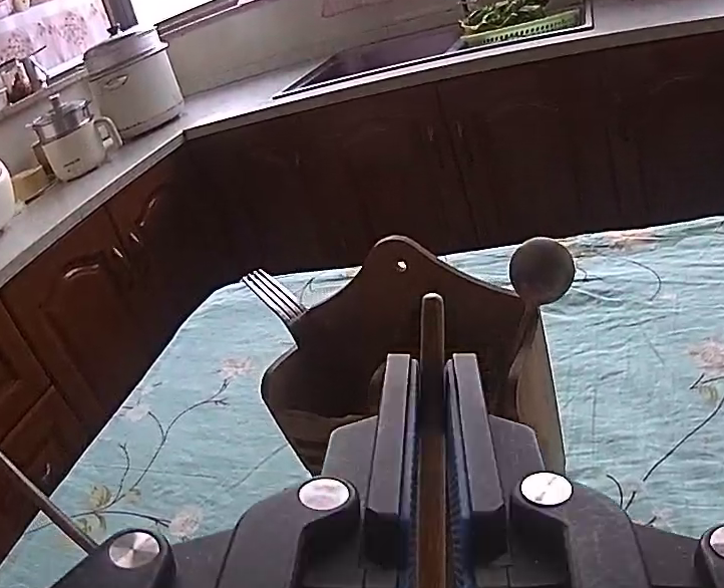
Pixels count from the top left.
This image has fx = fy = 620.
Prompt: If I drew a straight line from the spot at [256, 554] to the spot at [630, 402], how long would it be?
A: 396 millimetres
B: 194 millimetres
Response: A

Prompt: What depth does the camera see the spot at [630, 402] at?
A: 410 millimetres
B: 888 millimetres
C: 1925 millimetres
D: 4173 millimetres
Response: A

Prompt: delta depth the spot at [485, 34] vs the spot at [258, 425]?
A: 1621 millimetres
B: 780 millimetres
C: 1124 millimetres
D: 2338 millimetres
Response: B

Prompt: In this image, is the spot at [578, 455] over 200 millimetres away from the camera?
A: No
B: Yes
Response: B

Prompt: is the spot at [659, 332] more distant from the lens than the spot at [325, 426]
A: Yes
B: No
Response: A

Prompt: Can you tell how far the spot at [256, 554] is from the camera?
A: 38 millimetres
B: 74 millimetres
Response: B

